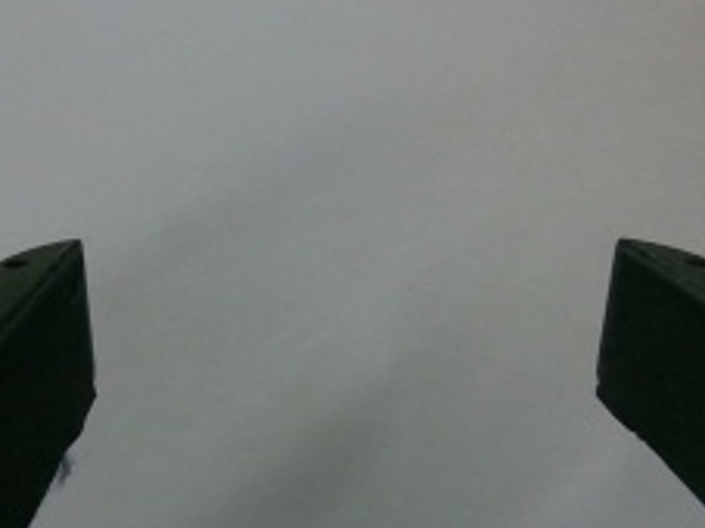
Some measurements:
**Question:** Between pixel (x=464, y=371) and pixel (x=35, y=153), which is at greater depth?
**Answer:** pixel (x=35, y=153)

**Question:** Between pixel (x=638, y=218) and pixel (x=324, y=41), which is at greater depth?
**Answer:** pixel (x=324, y=41)

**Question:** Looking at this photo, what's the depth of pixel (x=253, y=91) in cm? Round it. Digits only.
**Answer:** 20

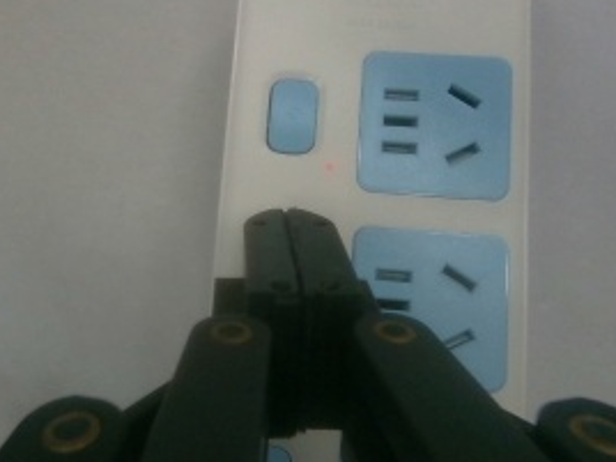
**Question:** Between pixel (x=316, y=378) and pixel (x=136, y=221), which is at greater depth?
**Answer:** pixel (x=136, y=221)

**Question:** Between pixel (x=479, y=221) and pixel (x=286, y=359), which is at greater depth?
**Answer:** pixel (x=479, y=221)

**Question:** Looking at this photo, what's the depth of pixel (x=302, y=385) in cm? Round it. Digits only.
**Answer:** 8

